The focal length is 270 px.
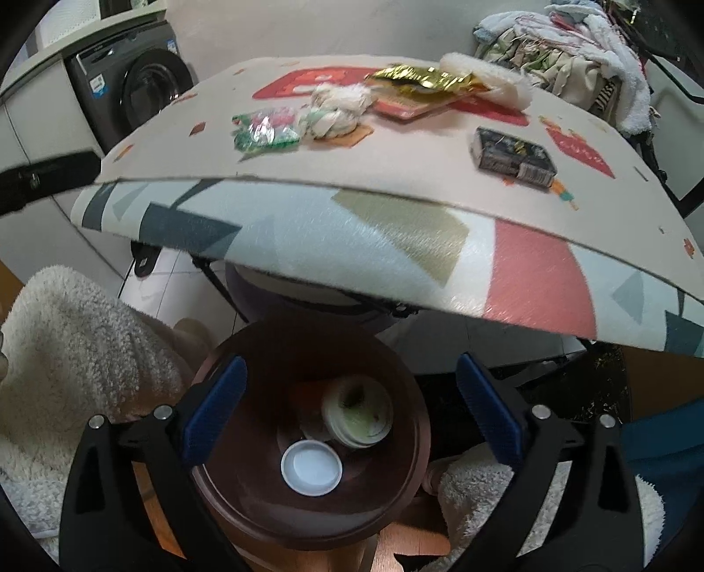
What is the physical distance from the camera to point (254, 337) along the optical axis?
288mm

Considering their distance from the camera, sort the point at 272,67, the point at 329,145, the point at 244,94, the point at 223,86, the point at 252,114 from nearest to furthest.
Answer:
the point at 329,145 < the point at 252,114 < the point at 244,94 < the point at 223,86 < the point at 272,67

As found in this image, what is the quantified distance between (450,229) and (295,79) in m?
0.372

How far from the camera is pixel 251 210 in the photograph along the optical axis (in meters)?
0.167

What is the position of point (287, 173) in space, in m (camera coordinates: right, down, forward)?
(-0.047, -0.078, 0.180)

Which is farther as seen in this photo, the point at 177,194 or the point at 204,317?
the point at 204,317

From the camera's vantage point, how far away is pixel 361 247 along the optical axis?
14.8 centimetres

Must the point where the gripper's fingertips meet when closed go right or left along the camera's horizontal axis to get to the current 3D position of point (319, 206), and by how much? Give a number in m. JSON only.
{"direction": "left", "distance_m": 0.022}

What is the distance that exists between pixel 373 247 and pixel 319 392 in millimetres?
340

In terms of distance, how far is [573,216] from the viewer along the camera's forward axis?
0.491ft

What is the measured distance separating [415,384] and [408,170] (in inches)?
7.70

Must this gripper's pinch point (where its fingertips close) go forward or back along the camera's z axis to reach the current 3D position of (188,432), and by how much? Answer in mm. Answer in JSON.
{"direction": "back", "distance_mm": 68}

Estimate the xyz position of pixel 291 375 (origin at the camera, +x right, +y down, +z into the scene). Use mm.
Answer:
(-97, 150, 405)

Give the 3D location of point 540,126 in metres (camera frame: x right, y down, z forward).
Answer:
(0.237, -0.197, 0.238)

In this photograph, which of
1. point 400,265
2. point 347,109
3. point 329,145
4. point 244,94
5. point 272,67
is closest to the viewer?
point 400,265

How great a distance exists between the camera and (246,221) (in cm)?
16.4

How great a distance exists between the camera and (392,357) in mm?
266

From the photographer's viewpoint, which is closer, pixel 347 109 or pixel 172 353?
pixel 347 109

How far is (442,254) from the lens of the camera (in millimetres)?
142

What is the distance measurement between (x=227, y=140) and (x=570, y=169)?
34.4 centimetres

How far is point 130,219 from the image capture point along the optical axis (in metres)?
0.185

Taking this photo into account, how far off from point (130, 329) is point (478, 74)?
0.577m

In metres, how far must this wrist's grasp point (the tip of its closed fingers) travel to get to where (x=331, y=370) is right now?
0.284

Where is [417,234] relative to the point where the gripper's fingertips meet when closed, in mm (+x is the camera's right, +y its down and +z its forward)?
(35, -63, 19)

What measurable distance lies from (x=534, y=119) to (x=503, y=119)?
0.242 ft

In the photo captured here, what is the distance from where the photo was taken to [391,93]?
0.749 feet
